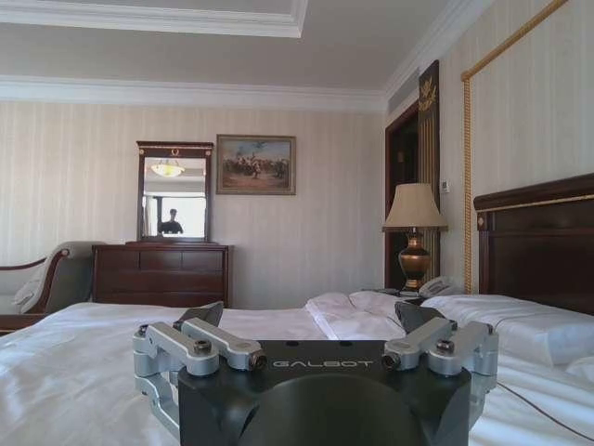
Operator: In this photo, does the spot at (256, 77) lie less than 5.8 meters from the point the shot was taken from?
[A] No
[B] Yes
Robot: B
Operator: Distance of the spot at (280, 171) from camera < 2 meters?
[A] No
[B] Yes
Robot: A
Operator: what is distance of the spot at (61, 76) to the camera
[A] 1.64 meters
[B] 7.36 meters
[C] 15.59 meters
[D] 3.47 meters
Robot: D
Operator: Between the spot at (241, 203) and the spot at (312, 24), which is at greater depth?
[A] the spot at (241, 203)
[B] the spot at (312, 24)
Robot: A
